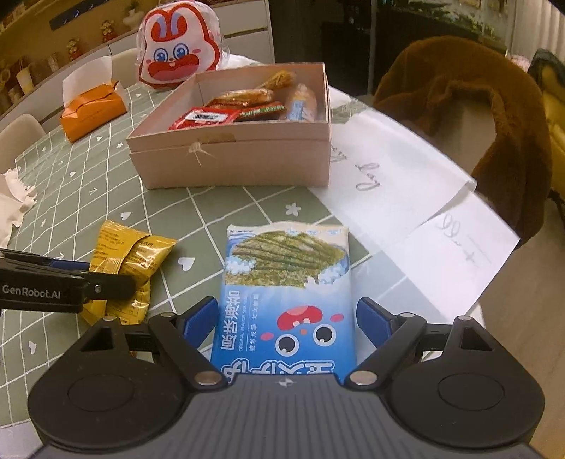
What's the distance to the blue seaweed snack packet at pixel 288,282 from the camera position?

5.7 inches.

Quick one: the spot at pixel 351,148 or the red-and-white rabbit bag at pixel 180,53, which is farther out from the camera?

The red-and-white rabbit bag at pixel 180,53.

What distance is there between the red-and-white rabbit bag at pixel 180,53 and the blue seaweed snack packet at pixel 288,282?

22.1 inches.

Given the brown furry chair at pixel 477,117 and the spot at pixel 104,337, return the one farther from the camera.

The brown furry chair at pixel 477,117.

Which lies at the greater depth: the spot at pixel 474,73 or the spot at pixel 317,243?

The spot at pixel 474,73.

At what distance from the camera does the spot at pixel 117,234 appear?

7.4 inches.

